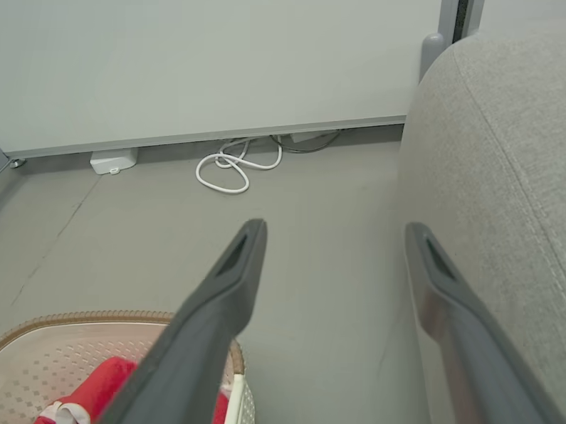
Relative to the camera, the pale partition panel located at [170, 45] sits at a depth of 25.2 inches.
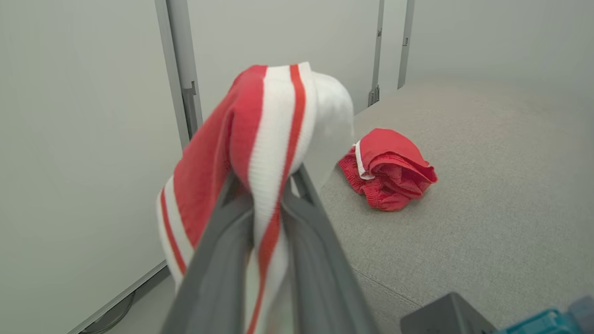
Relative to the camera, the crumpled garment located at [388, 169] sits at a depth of 19.8 inches.
